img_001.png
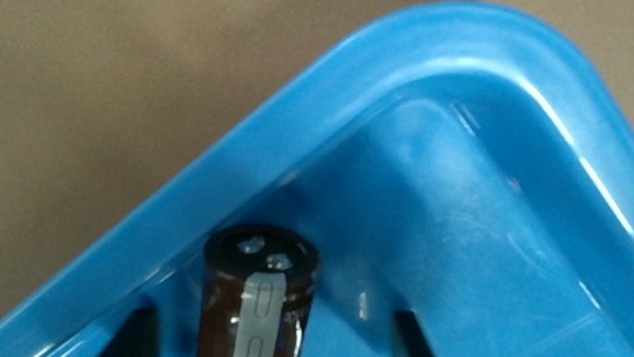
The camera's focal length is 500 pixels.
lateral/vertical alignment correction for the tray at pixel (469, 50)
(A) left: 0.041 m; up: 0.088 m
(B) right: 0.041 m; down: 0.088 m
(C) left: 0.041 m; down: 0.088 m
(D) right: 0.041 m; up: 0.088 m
(D)
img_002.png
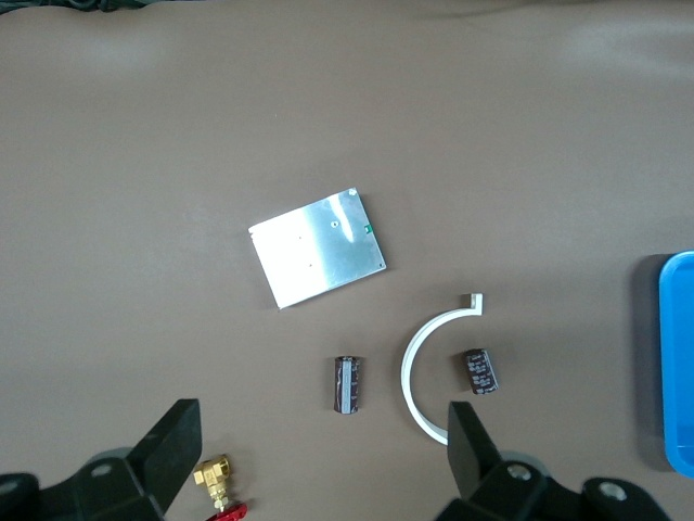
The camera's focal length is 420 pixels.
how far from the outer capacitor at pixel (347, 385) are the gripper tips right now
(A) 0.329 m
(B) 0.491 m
(A)
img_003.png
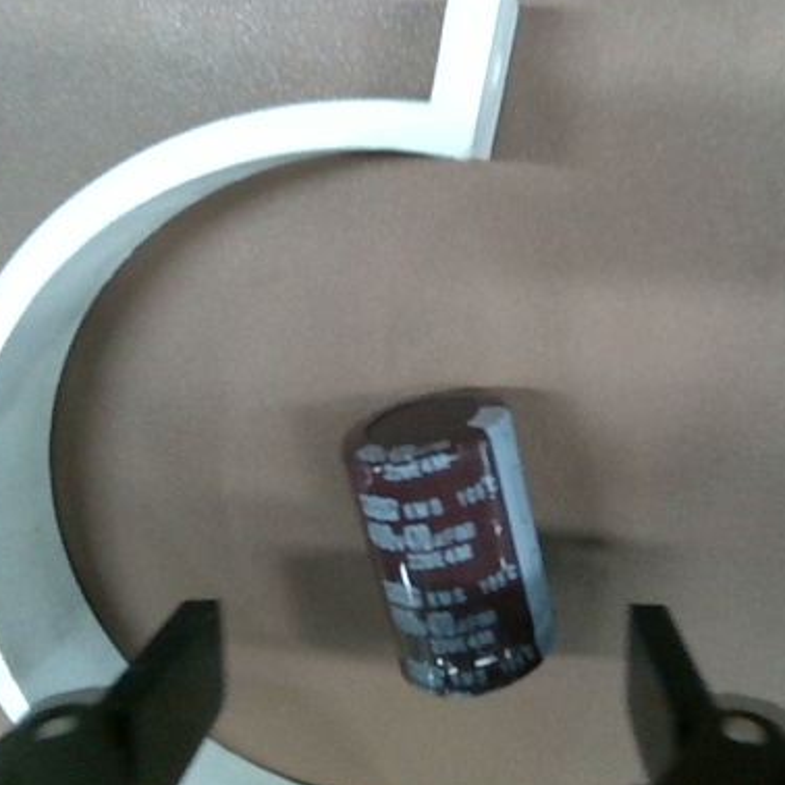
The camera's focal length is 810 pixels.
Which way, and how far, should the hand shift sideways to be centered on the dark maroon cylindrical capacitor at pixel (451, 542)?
Right: 0.007 m
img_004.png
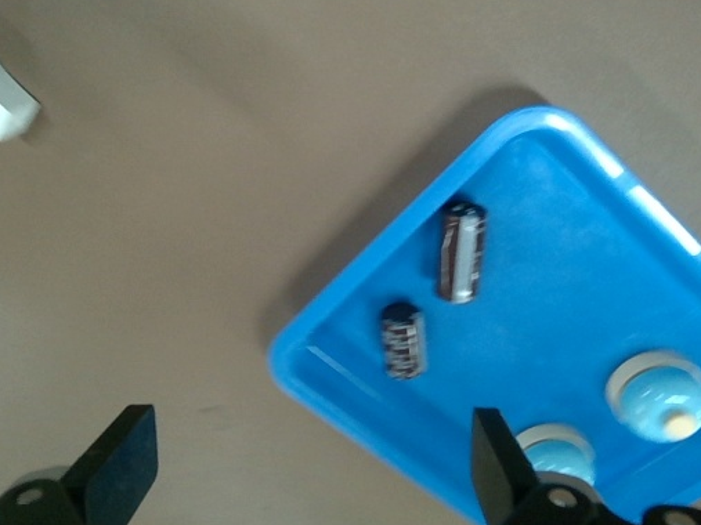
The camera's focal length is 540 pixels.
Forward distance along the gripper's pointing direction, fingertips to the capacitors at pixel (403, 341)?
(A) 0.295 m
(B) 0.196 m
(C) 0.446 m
(B)
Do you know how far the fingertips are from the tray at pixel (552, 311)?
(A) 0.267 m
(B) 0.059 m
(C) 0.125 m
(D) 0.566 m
(A)
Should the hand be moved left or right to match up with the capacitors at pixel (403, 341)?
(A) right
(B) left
(A)
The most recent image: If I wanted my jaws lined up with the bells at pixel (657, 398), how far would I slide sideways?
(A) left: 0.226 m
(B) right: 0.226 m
(B)
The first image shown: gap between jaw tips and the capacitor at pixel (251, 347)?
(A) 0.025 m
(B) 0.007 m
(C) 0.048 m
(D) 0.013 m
(C)
